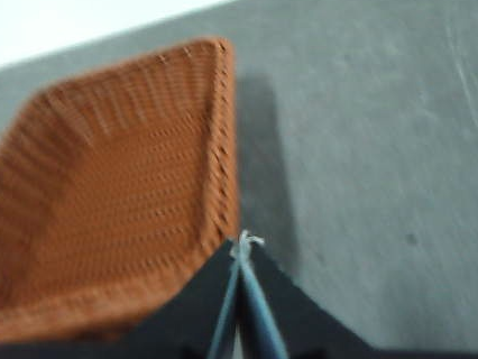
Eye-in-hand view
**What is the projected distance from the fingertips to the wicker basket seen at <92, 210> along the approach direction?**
approx. 22.8 centimetres

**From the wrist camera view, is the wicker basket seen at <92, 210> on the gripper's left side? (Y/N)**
Y

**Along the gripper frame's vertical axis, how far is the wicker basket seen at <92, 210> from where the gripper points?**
down: 10.9 centimetres

